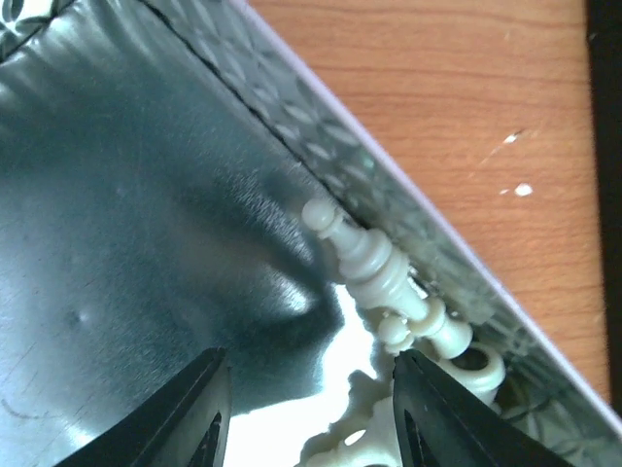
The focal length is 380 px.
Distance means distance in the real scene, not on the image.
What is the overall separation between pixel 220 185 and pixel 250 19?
52 millimetres

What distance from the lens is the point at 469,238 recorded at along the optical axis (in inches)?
5.02

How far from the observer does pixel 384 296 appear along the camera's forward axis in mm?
100

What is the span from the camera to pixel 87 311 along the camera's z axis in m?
0.101

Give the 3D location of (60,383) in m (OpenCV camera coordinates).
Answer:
(-0.066, 0.040, 0.100)

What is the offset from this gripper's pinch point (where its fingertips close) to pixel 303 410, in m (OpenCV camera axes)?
(-0.003, 0.018, 0.019)

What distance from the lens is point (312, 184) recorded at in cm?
11.1

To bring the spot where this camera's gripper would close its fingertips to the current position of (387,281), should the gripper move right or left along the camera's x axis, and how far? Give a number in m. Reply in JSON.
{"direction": "right", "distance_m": 0.019}

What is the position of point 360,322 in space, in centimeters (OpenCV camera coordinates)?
(1.6, 2.7, 11.7)

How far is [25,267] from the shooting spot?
0.097 metres

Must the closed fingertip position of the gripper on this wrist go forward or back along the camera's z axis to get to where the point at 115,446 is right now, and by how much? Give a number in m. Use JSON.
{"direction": "back", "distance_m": 0.041}

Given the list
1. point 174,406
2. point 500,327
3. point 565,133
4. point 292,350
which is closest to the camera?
point 174,406

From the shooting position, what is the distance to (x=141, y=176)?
0.102 m

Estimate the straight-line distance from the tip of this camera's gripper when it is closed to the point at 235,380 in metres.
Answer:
0.028

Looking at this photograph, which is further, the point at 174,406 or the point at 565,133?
the point at 565,133

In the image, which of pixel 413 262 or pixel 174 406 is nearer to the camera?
pixel 174 406

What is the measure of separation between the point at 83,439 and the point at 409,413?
87 millimetres

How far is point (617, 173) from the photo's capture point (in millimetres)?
130

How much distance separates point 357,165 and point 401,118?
0.052 meters

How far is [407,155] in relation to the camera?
0.399 feet

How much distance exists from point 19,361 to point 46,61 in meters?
0.077

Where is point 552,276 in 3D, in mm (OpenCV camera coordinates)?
(88, 15, 135)

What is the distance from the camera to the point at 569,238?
136 mm

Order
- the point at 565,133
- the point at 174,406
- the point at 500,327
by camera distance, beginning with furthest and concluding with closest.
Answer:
the point at 565,133, the point at 500,327, the point at 174,406

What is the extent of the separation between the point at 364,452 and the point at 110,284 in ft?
0.276
